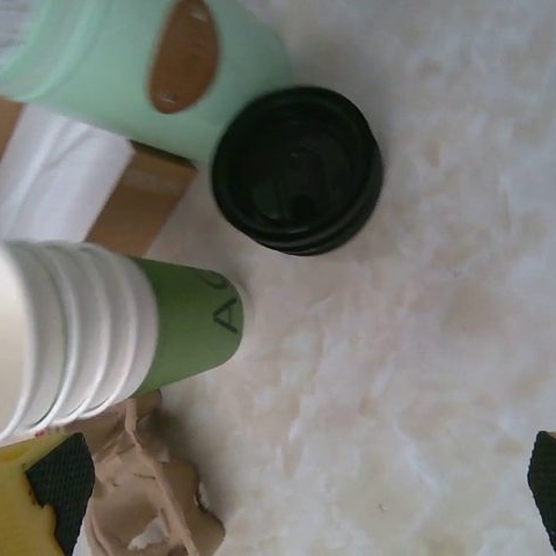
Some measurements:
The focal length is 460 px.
Measured only along the gripper's pointing direction, how far away from the fingertips is the black lids at 299,170?
The black lids at 299,170 are 7.6 inches ahead.
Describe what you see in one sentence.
A pale, marbled surface holds a stack of green and white paper cups, some stacked black round lids, a mint green container with a brown oval patch, and a brown molded cardboard piece, with gripper fingers showing at the edges.
Give me the in-plane correction for aiming the gripper at the black lids at 299,170.
0.2 inches to the left and 0.7 inches up, then it's aligned.
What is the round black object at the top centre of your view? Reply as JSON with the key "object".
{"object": "stack of black cup lids"}
